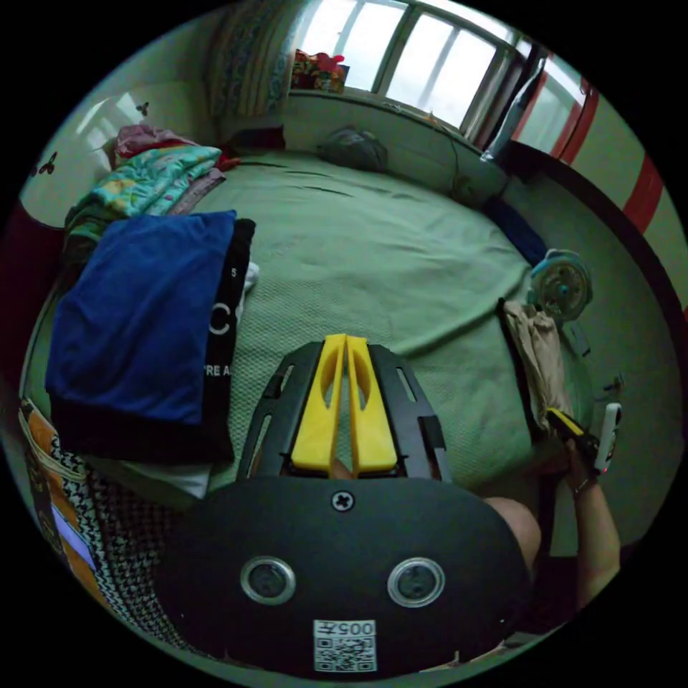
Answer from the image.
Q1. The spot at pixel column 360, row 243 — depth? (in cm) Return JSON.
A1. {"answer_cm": 48}

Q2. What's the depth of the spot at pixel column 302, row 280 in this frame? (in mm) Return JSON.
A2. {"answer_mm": 369}

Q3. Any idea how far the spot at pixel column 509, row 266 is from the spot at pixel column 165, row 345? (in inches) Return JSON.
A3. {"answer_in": 47}

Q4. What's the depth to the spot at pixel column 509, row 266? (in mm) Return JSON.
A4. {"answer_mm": 732}

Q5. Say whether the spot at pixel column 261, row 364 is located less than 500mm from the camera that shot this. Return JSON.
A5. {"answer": true}

